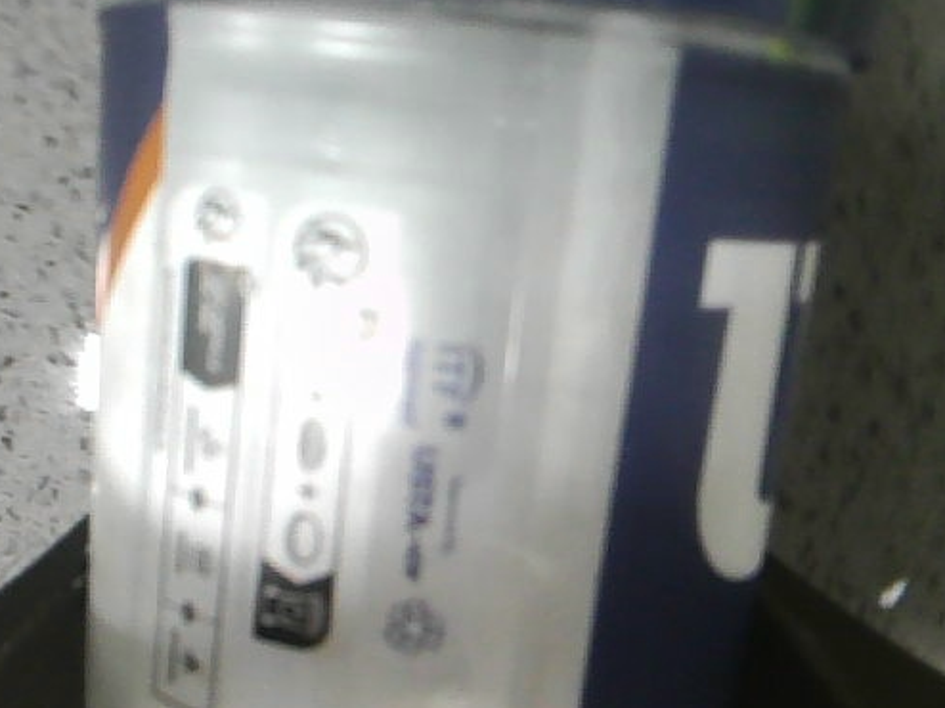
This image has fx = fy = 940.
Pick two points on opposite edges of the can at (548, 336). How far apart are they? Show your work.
Real size: about 6.0 cm
Edge pixels: (102, 336), (796, 336)
Size in the image = 796 - 102 = 694 px
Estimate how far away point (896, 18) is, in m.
0.14
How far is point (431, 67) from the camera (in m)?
0.07
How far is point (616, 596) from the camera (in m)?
0.08
